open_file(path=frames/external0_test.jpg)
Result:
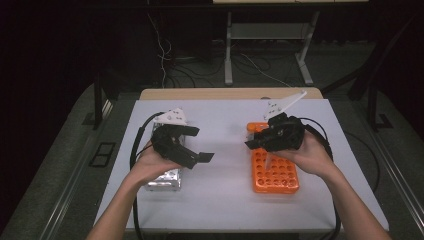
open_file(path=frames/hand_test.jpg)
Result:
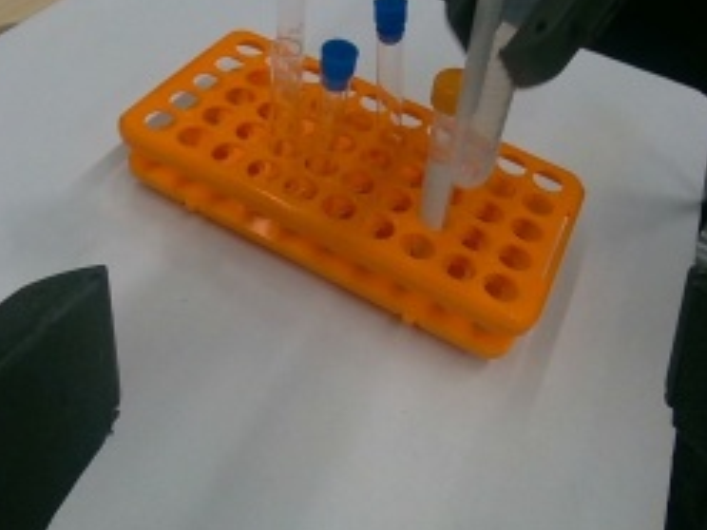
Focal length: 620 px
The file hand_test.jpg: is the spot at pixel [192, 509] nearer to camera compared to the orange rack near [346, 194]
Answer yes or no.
Yes.

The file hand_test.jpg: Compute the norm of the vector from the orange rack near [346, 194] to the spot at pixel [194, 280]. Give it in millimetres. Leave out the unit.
93

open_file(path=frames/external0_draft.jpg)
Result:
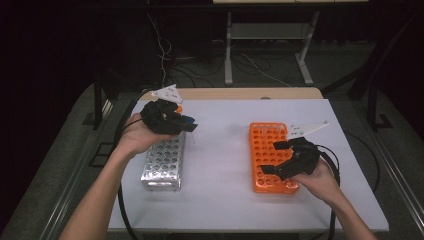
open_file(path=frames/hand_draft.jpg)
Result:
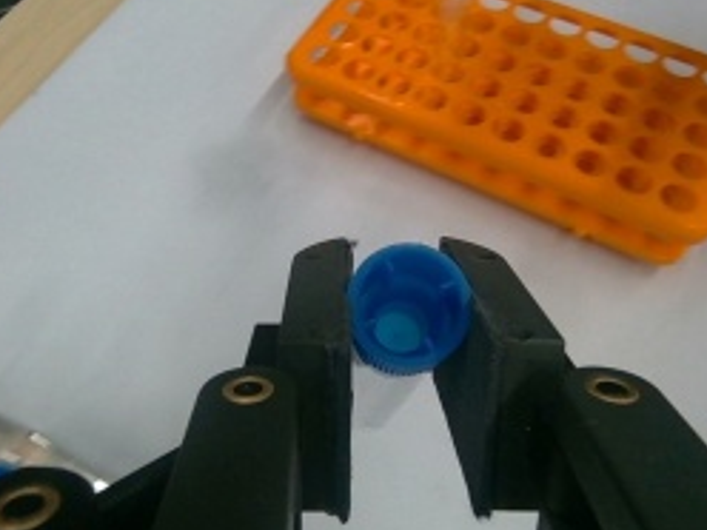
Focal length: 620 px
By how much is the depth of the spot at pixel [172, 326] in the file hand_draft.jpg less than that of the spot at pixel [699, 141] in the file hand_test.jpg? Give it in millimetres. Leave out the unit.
151

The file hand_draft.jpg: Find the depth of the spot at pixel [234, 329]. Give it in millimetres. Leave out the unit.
326

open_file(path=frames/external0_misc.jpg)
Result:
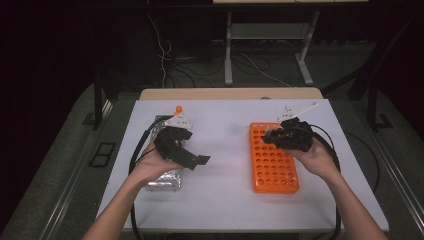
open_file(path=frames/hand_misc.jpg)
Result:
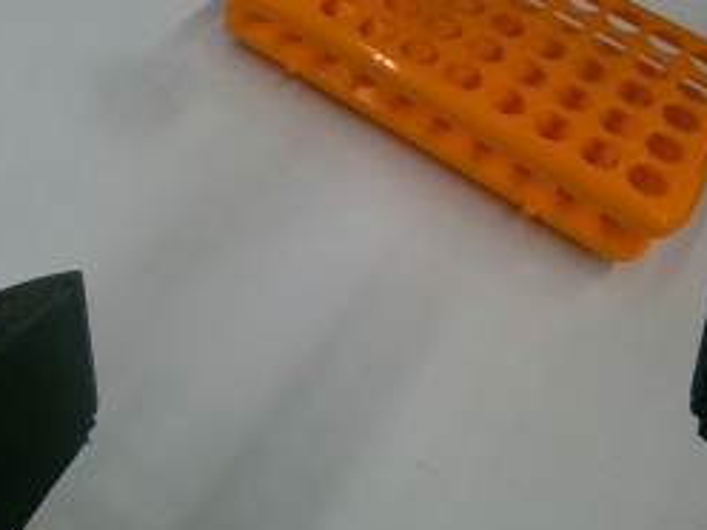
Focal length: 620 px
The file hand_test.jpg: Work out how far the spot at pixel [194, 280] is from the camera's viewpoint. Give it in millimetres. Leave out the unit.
332

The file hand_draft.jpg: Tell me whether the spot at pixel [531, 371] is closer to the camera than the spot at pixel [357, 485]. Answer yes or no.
Yes.

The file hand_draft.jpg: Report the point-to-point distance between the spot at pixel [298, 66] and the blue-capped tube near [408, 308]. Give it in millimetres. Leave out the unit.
282

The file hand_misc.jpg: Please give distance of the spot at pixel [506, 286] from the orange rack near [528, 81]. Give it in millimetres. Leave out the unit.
97

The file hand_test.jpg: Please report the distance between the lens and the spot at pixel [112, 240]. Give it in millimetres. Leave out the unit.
338

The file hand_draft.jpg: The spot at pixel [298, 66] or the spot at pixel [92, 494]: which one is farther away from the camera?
spot at pixel [298, 66]

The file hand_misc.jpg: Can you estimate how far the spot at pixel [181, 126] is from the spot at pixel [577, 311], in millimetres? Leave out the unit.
207

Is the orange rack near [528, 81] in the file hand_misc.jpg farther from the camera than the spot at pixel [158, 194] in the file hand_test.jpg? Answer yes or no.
No.

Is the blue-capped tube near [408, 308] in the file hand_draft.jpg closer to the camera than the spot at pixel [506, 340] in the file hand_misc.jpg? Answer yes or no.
Yes.

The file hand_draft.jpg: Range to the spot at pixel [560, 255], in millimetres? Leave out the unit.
346

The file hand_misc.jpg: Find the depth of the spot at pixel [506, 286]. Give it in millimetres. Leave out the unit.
282

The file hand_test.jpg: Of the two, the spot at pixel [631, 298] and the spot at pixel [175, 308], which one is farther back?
spot at pixel [631, 298]

